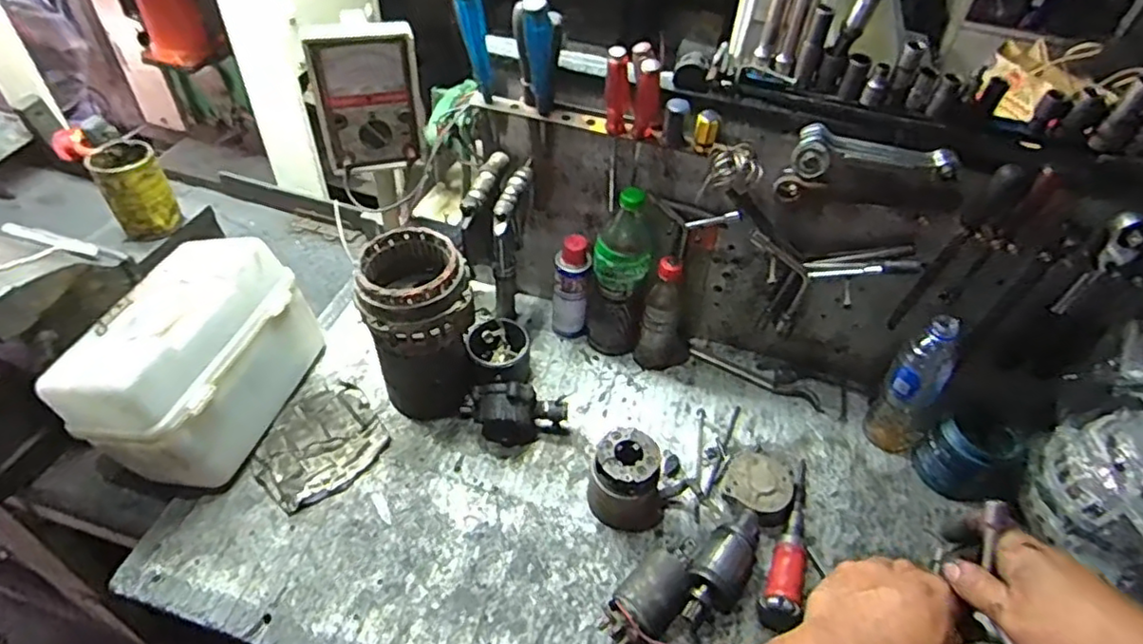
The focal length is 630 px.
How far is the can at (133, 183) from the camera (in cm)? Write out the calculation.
Endpoints: (109, 142), (165, 237)
Actual size ≈ 15.3 cm
Size in the image = √((165 − 109)² + (237 − 142)²) = 110 px
Distance from the camera = focal length × actual size / size in the image = 630 × 15.3 / 110 = 87.6 cm
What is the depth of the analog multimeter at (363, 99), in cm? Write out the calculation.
Endpoints: (351, 22), (374, 170)
Actual size ≈ 18.5 cm
Size in the image = √((374 − 351)² + (170 − 22)²) = 150 px
Distance from the camera = focal length × actual size / size in the image = 630 × 18.5 / 150 = 77.7 cm
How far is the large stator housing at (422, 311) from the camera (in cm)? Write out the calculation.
Endpoints: (403, 226), (430, 419)
Actual size ≈ 25.1 cm
Size in the image = √((430 − 403)² + (419 − 226)²) = 195 px
Distance from the camera = focal length × actual size / size in the image = 630 × 25.1 / 195 = 81.1 cm
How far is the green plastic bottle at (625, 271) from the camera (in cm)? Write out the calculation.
Endpoints: (628, 186), (617, 356)
Actual size ≈ 23.5 cm
Size in the image = √((628 − 617)² + (356 − 186)²) = 170 px
Distance from the camera = focal length × actual size / size in the image = 630 × 23.5 / 170 = 87.1 cm
